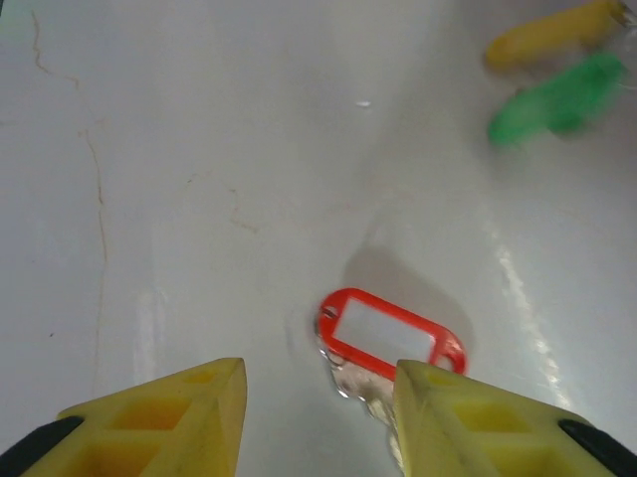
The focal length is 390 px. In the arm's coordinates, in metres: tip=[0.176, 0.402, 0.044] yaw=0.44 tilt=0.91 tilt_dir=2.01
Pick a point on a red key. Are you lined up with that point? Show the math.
Red key: at (390, 333)
Where the gripper would land, going straight down: (321, 387)
Gap right in the image ≈ 0.022 m
Gap up in the image ≈ 0.015 m
Image right, in the arm's axes = (cos(yaw), sin(yaw)) = (cos(0.44), sin(0.44)) = (0.905, 0.426)
Image up, in the arm's axes = (-sin(yaw), cos(yaw)) = (-0.426, 0.905)
Move = gap right * image right + gap up * image up = 0.022 * (0.905, 0.426) + 0.015 * (-0.426, 0.905) = (0.014, 0.023) m
New position = tip + move = (0.176, 0.402) + (0.014, 0.023) = (0.190, 0.425) m
Length of the move = sqrt(0.014^2 + 0.023^2) = 0.027 m
Lined up (within 0.02 m)? 0.027 >= 0.02, so no
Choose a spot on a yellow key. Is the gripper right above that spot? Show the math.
Yellow key: at (557, 35)
Where the gripper would land, going straight down: (321, 387)
Gap right in the image ≈ 0.100 m
Gap up in the image ≈ 0.140 m
Image right, in the arm's axes = (cos(yaw), sin(yaw)) = (cos(0.44), sin(0.44)) = (0.905, 0.426)
Image up, in the arm's axes = (-sin(yaw), cos(yaw)) = (-0.426, 0.905)
Move = gap right * image right + gap up * image up = 0.100 * (0.905, 0.426) + 0.140 * (-0.426, 0.905) = (0.031, 0.169) m
New position = tip + move = (0.176, 0.402) + (0.031, 0.169) = (0.207, 0.571) m
Length of the move = sqrt(0.031^2 + 0.169^2) = 0.172 m
Lined up (within 0.02 m)? 0.172 >= 0.02, so no
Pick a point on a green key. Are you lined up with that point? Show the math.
Green key: at (557, 98)
Where the gripper would land, going straight down: (321, 387)
Gap right in the image ≈ 0.084 m
Gap up in the image ≈ 0.094 m
Image right, in the arm's axes = (cos(yaw), sin(yaw)) = (cos(0.44), sin(0.44)) = (0.905, 0.426)
Image up, in the arm's axes = (-sin(yaw), cos(yaw)) = (-0.426, 0.905)
Move = gap right * image right + gap up * image up = 0.084 * (0.905, 0.426) + 0.094 * (-0.426, 0.905) = (0.036, 0.121) m
New position = tip + move = (0.176, 0.402) + (0.036, 0.121) = (0.212, 0.523) m
Length of the move = sqrt(0.036^2 + 0.121^2) = 0.126 m
Lined up (within 0.02 m)? 0.126 >= 0.02, so no
